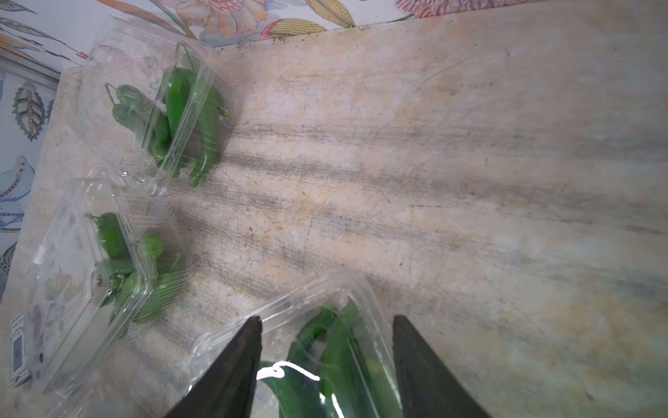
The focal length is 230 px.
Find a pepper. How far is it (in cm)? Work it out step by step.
Location: (110, 234)
Opposite edges: (101, 215), (121, 258)
Size in pixels = √((121 − 101)² + (258 − 215)²) = 47 px
Real size ≈ 4.1 cm
Depth = focal length × real size / size in pixels = 230 × 4.1 / 47 = 20.1 cm
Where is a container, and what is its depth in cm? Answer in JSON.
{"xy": [124, 119], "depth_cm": 24.9}
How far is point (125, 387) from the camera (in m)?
0.259
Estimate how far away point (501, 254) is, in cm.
14.5
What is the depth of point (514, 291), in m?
0.140
